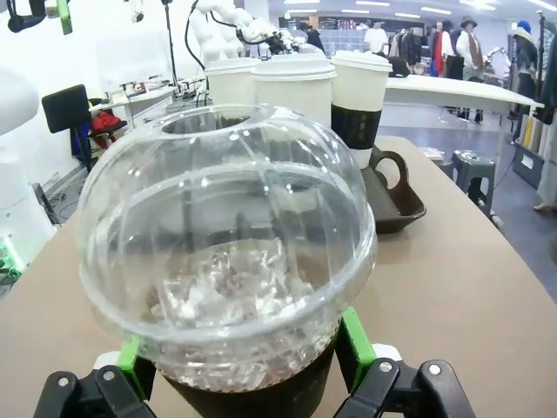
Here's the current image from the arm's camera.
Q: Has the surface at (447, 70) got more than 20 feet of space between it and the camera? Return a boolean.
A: False
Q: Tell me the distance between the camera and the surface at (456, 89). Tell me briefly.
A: Approximately 4.7 feet.
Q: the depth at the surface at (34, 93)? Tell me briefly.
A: 1.5 feet, roughly.
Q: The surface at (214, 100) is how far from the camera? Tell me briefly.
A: It's roughly 1.4 feet from the lens.
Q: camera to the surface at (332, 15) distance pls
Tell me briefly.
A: It's 15.5 feet away.
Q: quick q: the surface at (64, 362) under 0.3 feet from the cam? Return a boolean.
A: False
